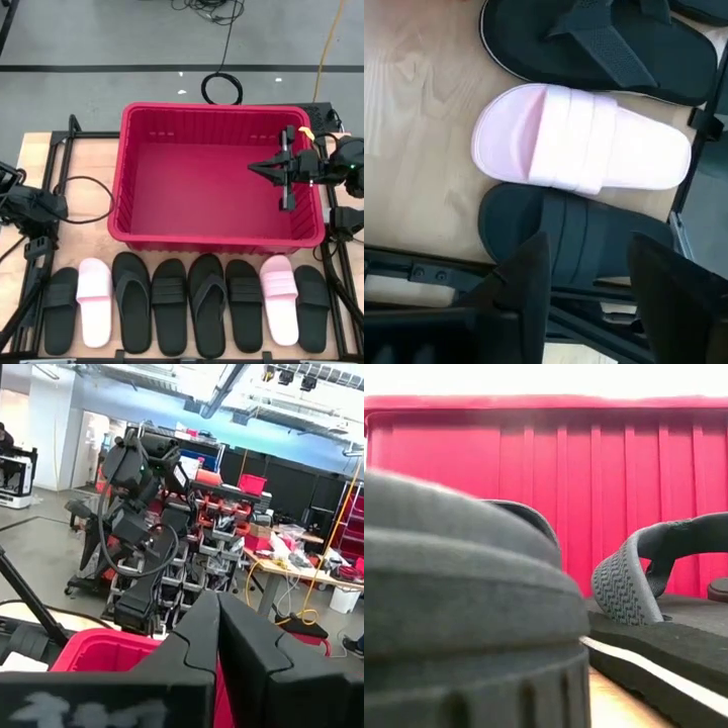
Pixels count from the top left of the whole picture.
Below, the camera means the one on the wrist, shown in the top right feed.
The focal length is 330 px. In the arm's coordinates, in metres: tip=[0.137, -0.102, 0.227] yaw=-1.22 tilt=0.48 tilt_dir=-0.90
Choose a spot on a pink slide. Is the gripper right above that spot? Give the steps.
Pink slide: pixel (582, 141)
Spot straight below the gripper: (463, 160)
Offset right in the picture ≈ 0.098 m
Offset up in the picture ≈ 0.020 m
Picture right, in the arm's axes = (cos(yaw), sin(yaw)) = (cos(-1.22), sin(-1.22)) = (0.344, -0.939)
Picture up, in the arm's axes = (-sin(yaw), cos(yaw)) = (0.939, 0.344)
Move = offset right * picture right + offset up * picture up = 0.098 * (0.344, -0.939) + 0.020 * (0.939, 0.344) = (0.052, -0.085) m
Goal = tip + move = (0.137, -0.102) + (0.052, -0.085) = (0.189, -0.187) m
Distance to move = sqrt(0.052^2 + (-0.085)^2) = 0.100 m
Lined up (within 0.02 m)? 0.100 >= 0.02, so no
